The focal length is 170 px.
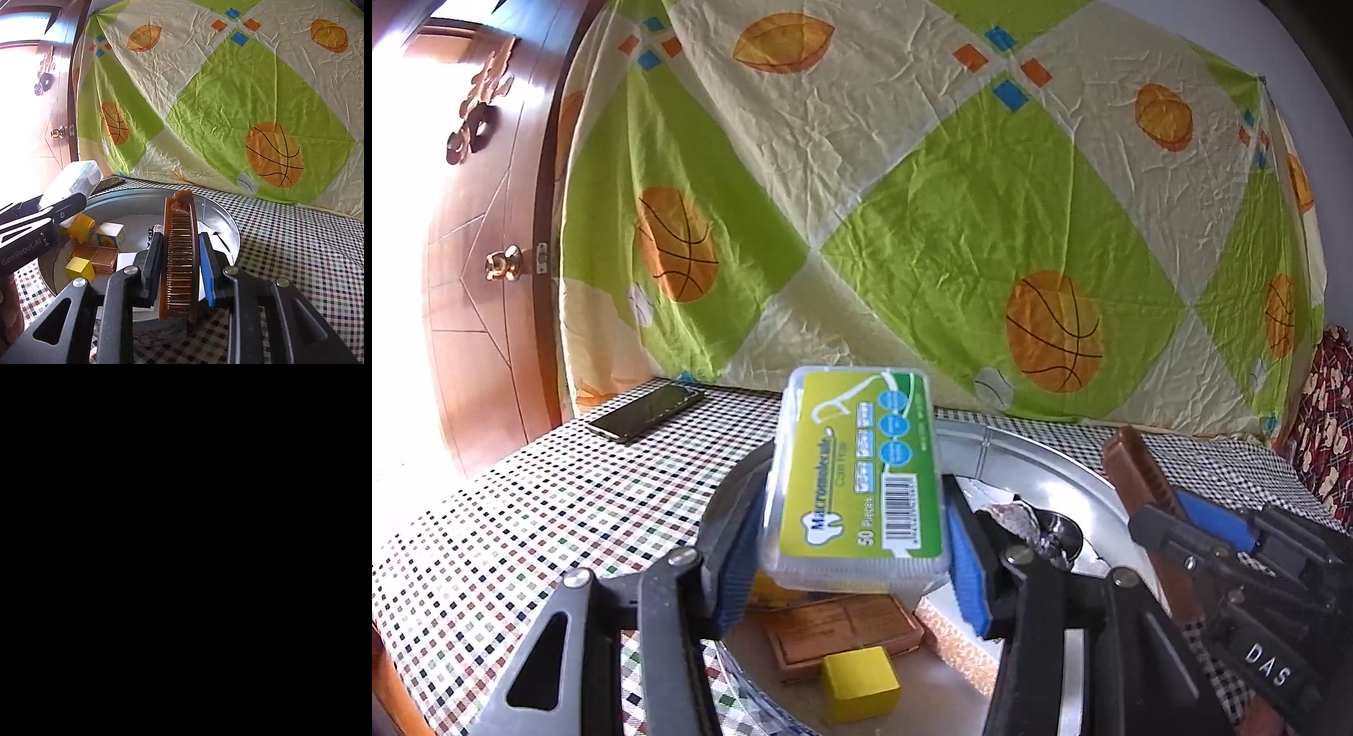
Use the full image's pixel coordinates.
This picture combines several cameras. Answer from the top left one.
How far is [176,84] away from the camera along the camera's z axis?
1.380 feet

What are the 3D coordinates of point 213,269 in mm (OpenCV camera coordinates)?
(16, 43, 77)

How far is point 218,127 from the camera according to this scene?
413mm

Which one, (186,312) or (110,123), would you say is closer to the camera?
(186,312)

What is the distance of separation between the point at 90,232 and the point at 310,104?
0.514 metres

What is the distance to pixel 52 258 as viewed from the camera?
0.174m

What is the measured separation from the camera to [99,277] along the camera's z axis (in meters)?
0.179

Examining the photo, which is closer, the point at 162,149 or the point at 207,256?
the point at 207,256

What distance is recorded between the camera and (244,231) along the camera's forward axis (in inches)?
12.08

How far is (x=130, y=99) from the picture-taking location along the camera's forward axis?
50.8 cm

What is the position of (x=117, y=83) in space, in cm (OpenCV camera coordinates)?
(-22.5, -35.3, 50.6)

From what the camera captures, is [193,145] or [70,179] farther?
[193,145]

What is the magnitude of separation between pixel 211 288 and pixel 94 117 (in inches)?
28.11

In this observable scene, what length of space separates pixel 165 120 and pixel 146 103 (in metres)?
0.092

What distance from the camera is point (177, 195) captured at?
0.455 ft

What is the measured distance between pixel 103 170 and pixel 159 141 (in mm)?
312

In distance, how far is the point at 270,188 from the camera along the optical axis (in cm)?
40.8

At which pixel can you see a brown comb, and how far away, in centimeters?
[180,251], 10.6 centimeters
